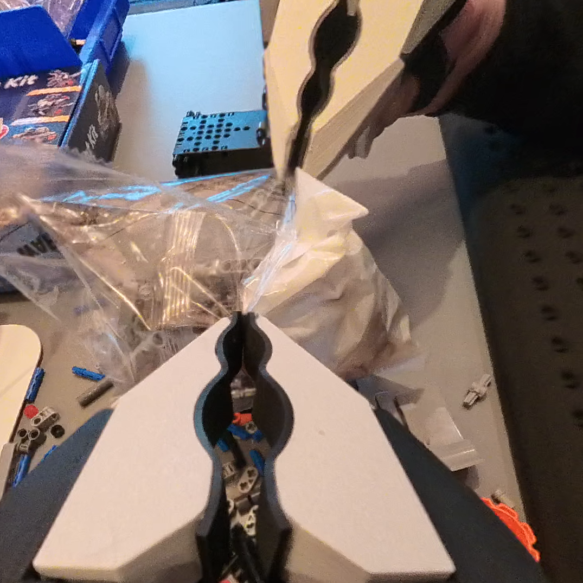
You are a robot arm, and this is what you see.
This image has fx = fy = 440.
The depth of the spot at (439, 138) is 41.3 centimeters.
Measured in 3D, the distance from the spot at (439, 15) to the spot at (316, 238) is 10.5 centimeters.
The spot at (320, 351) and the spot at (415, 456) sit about 7.9 centimeters from each other.
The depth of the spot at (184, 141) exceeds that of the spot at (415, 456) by 31.3 centimeters.
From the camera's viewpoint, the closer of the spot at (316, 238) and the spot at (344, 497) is the spot at (344, 497).
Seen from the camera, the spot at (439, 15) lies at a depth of 19.8 centimeters.
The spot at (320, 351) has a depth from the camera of 16.0 centimeters.
